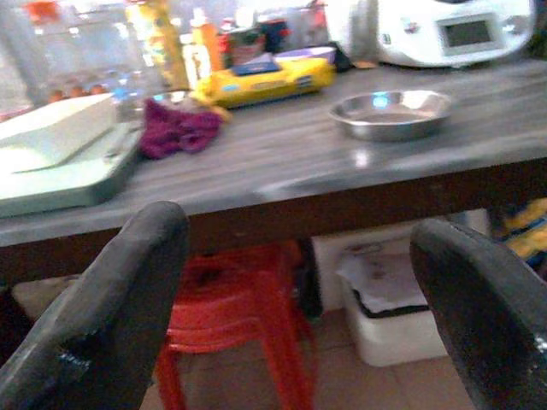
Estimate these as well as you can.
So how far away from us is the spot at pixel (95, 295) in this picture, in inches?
2.4 inches
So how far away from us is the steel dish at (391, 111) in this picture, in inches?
18.1 inches
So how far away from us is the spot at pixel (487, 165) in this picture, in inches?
13.7 inches
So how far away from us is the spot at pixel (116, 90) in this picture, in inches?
32.0 inches
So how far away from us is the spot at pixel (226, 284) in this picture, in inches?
23.7 inches
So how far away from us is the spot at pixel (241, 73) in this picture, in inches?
24.7 inches
